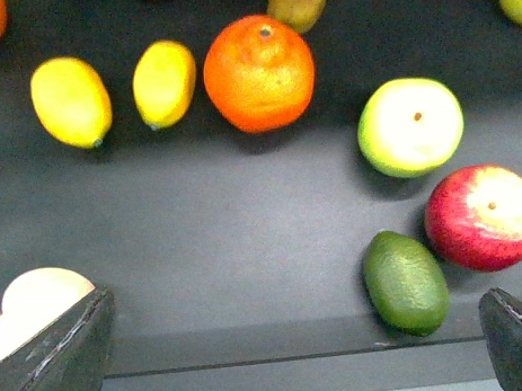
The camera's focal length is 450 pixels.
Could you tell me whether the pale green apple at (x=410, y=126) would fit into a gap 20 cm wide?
yes
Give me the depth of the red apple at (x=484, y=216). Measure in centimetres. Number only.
33.6
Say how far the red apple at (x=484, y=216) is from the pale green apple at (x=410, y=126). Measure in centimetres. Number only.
9.0
